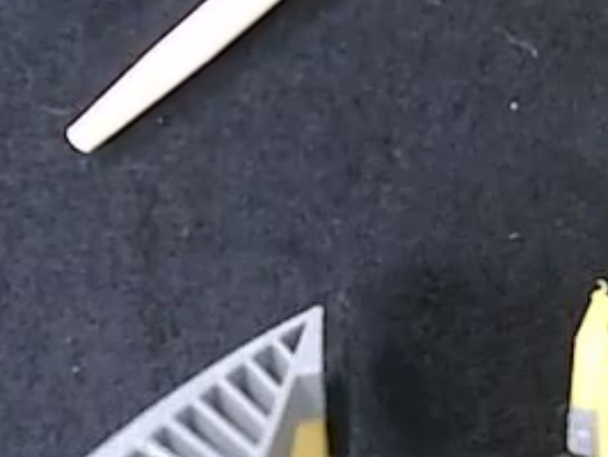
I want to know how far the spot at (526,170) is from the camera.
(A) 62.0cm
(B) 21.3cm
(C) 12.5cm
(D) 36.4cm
C
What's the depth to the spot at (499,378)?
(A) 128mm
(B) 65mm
A
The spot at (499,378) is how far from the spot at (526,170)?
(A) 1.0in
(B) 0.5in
A
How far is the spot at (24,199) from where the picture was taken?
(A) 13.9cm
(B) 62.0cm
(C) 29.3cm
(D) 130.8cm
A
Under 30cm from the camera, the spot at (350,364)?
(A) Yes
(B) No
A
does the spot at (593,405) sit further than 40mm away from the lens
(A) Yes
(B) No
A
